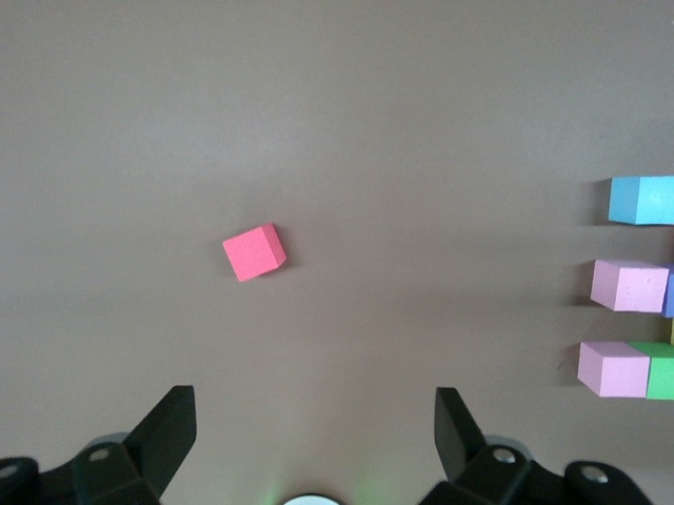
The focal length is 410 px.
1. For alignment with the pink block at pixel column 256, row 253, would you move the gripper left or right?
From what I can see, left.
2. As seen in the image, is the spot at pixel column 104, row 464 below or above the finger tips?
The spot at pixel column 104, row 464 appears below the finger tips in the image.
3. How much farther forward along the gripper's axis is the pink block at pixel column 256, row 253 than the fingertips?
About 15.7 inches.
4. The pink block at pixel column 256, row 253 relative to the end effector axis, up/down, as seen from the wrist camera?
A correction of 1.3 inches up.
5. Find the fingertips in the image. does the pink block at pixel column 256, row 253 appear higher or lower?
In the image, the pink block at pixel column 256, row 253 appears higher than the fingertips.
